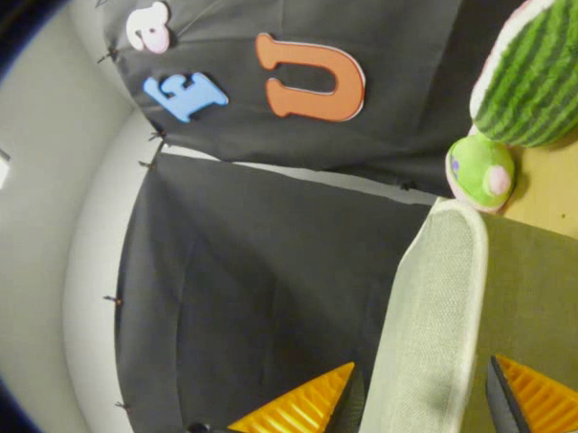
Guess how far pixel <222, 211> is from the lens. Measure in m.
1.295 m.
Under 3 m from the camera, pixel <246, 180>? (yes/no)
Yes.
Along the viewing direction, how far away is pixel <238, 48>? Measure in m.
0.797 m.
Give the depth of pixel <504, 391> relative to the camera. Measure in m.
0.078 m.
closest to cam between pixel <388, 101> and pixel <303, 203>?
Pixel <388, 101>.
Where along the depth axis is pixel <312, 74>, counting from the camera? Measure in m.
0.768 m.
